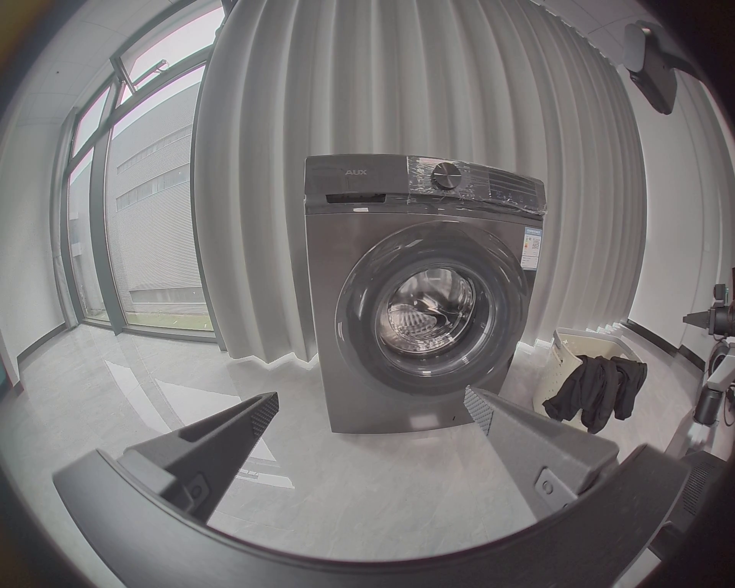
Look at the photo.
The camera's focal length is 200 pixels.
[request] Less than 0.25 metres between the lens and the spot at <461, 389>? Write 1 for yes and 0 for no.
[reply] 0
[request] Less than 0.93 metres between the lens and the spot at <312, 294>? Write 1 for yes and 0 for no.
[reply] 1
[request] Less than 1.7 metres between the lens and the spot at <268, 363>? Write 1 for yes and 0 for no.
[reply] 1
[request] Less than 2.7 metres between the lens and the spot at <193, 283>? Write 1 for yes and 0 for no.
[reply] 1
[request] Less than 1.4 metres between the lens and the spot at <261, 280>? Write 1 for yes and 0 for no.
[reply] 1
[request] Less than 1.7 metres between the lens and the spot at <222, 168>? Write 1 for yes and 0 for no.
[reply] 1
